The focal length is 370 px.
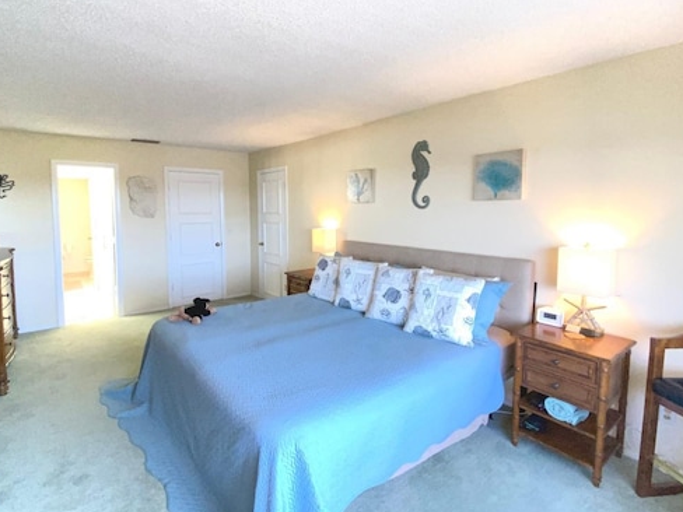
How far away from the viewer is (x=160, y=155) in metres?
4.90

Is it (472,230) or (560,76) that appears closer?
(560,76)

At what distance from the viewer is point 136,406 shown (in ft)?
8.92

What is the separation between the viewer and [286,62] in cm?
216

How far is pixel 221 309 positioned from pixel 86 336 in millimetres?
2239

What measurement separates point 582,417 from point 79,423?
3211 mm

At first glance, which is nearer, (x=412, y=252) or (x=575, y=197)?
(x=575, y=197)

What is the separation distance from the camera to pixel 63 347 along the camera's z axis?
3.82 metres

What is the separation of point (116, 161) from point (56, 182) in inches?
28.0

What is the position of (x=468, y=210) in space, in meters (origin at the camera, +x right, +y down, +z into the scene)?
(1.02, -0.38, 3.10)

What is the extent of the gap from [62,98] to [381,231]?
2980mm

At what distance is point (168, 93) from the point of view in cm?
267

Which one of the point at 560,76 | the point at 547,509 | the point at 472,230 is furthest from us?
the point at 472,230

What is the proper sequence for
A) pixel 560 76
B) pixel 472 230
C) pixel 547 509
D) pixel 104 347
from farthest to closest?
pixel 104 347 → pixel 472 230 → pixel 560 76 → pixel 547 509

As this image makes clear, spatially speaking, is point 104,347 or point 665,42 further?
point 104,347

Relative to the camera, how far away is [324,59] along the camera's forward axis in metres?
2.14

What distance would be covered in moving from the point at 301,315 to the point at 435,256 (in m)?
1.24

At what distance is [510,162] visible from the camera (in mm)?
2791

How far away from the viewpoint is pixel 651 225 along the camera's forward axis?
2.27 m

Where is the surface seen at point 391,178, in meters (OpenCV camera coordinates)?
(0.48, -0.78, 3.67)

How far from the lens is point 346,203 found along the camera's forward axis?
166 inches

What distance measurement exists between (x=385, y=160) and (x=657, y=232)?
2.16 meters

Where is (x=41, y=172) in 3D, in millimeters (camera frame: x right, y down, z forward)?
(-3498, -972, 4070)
